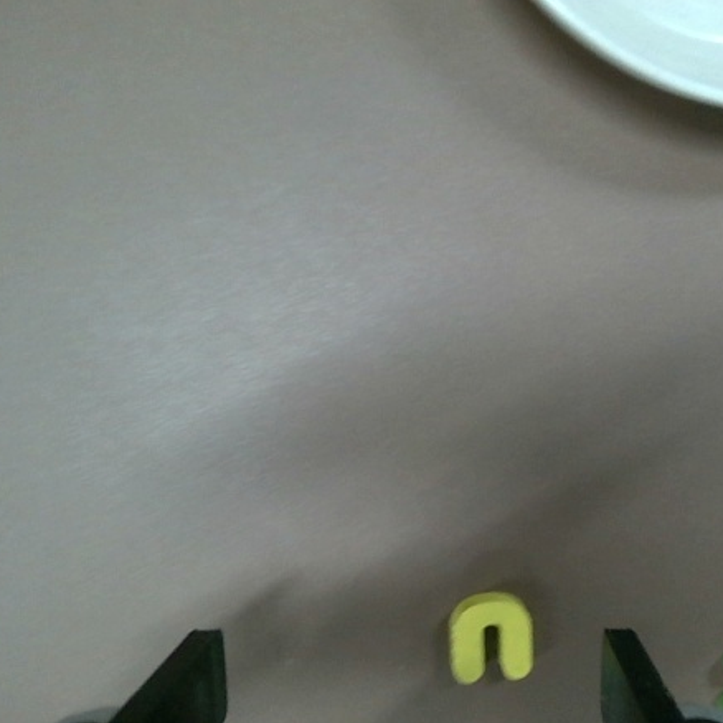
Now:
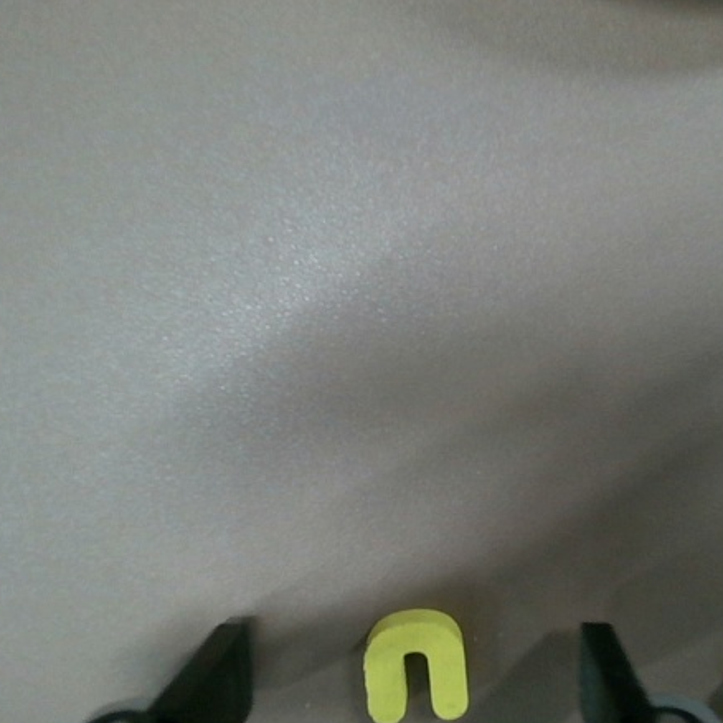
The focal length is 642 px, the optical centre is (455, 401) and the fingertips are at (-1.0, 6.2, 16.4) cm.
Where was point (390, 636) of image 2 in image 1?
[473, 612]
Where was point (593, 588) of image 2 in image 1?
[626, 578]
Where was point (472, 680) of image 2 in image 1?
[538, 647]
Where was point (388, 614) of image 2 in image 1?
[471, 595]
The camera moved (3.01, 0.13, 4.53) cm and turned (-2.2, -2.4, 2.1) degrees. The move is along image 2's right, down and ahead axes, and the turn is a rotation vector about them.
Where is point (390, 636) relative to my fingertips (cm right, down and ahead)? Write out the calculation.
Match in image 1: (473, 612)
Lens distortion: small
With the camera's turn undone = (473, 612) rotated by (2.2, 2.4, -2.1) degrees = (507, 584)
Shift in x = 507 − 390 = 117 px
Pixels from centre = 507 − 455 = 52 px
Depth = (focal length × move right − pixels from centre × move ahead) ÷ shift = (642 × 3.01 − 52 × 4.53) ÷ 117 = (1932.42 − 235.56) ÷ 117 = 1696.86 ÷ 117 = 14.5 cm
Right of the camera = (x − centre x) × depth ÷ focal length = (390 − 455) × 14.5 ÷ 642 = -1.5 cm
Down from the camera = (y − centre y) × depth ÷ focal length = (636 − 401) × 14.5 ÷ 642 = 5.3 cm
From the fingertips = (right, down, depth) − fingertips = (-1.5, 5.3, 14.5) − (-1.0, 6.2, 16.4) = (-0.5, -0.9, -1.9) cm
Between the fingers? maybe
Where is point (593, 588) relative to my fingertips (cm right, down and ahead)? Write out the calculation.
Match in image 1: (626, 578)
Lens distortion: small
With the camera's turn undone = (626, 578) rotated by (2.2, 2.4, -2.1) degrees = (659, 547)
Shift in x = 659 − 593 = 66 px
Pixels from centre = 659 − 455 = 204 px
Depth = (focal length × move right − pixels from centre × move ahead) ÷ shift = (642 × 3.01 − 204 × 4.53) ÷ 66 = (1932.42 − 924.12) ÷ 66 = 1008.3 ÷ 66 = 15.3 cm
Right of the camera = (x − centre x) × depth ÷ focal length = (593 − 455) × 15.3 ÷ 642 = 3.3 cm
Down from the camera = (y − centre y) × depth ÷ focal length = (588 − 401) × 15.3 ÷ 642 = 4.5 cm
From the fingertips = (right, down, depth) − fingertips = (3.3, 4.5, 15.3) − (-1.0, 6.2, 16.4) = (4.3, -1.7, -1.1) cm
Between the fingers? maybe
